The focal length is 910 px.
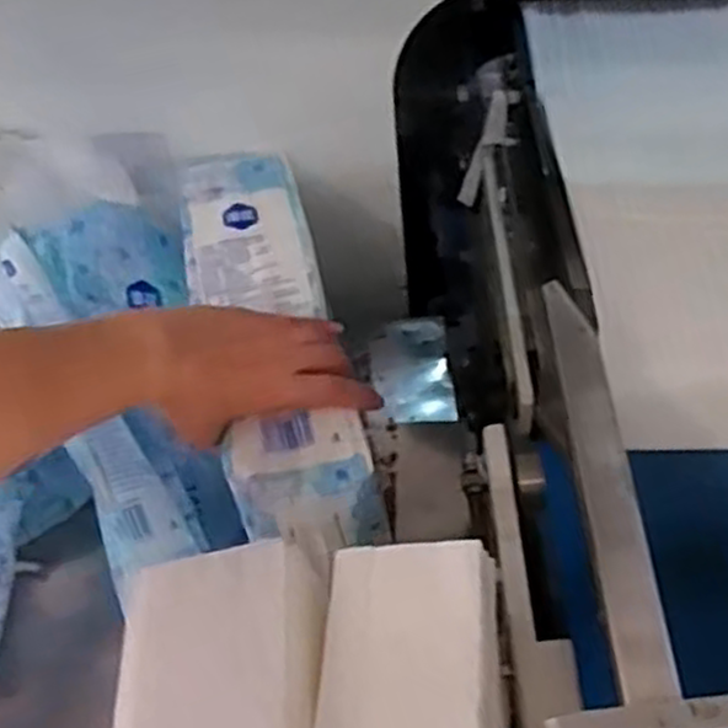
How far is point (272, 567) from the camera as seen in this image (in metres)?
0.49

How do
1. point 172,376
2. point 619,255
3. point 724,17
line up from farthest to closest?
point 724,17 → point 619,255 → point 172,376

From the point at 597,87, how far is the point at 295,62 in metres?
0.26

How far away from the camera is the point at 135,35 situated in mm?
733

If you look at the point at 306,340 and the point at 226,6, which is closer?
the point at 306,340

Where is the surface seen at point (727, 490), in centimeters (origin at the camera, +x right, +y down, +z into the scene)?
(26.3, 9.0, 62.3)

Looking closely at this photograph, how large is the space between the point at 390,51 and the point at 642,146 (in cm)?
21.6

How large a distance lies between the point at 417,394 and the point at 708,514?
0.931 ft

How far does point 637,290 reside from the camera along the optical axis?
0.65 m

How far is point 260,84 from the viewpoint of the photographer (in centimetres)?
74.9

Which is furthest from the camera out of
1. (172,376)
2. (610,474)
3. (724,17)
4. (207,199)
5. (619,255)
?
(724,17)

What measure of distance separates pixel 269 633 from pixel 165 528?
18.5cm

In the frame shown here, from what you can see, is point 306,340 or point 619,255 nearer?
point 306,340

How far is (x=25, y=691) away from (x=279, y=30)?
0.53 metres

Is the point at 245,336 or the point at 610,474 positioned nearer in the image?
the point at 610,474

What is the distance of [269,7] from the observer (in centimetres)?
70.9

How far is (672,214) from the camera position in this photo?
27.40 inches

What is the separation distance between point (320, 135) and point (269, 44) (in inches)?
2.95

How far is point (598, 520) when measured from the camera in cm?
45.9

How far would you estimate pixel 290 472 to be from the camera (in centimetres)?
56.3

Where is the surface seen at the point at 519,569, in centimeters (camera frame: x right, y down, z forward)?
(10.4, 13.8, 59.0)

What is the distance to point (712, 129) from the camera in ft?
2.51

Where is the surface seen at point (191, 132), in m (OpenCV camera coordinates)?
(-0.128, -0.174, 0.778)
